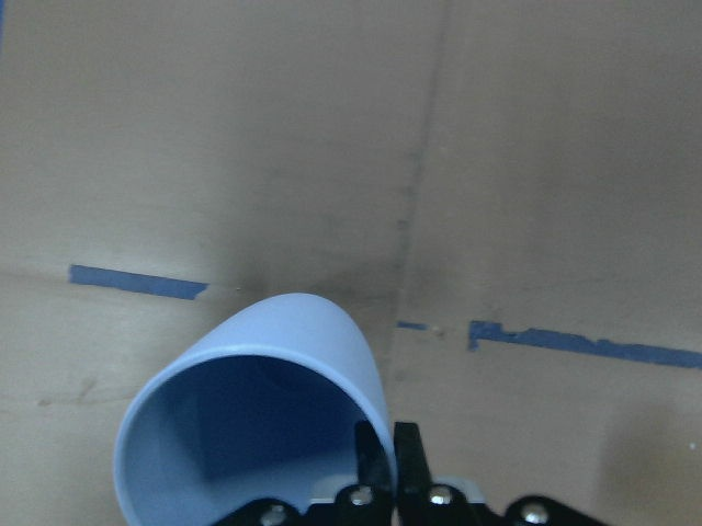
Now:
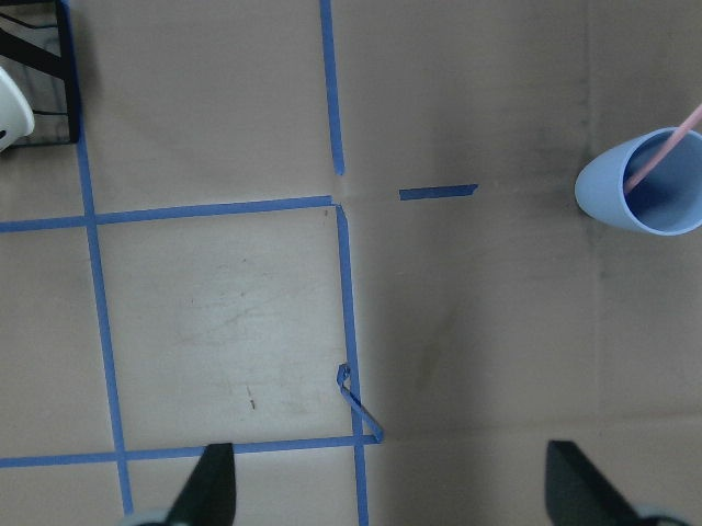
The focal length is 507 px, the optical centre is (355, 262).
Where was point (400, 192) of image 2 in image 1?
[75, 269]
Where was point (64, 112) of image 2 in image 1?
out of view
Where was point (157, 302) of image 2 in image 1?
out of view
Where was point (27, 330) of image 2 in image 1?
out of view
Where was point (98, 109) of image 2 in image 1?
out of view
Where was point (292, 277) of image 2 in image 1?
out of view
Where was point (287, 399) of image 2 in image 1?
out of view
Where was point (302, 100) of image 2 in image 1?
out of view
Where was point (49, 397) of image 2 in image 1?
out of view
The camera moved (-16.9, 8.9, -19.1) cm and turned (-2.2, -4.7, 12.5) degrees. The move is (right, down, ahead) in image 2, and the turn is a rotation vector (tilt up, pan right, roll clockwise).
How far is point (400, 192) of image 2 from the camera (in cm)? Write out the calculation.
In image 1: (75, 269)
Lens distortion: small
With the camera's turn undone = (75, 269) rotated by (2.2, 4.7, -12.5) degrees = (133, 303)
Parallax in x = 133 - 400 = -267 px
Pixels from centre = 133 - 355 = -222 px
Depth = (focal length * move right - pixels from centre * move ahead) / parallax = (507 * (-16.9) - (-222) * (-19.1)) / (-267) = (-8568.3 - 4240.2) / (-267) = -12808.5 / (-267) = 48.0 cm
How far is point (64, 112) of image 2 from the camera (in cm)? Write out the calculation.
In image 1: out of view, so can't triangulate
Estimated depth: about 47.0 cm
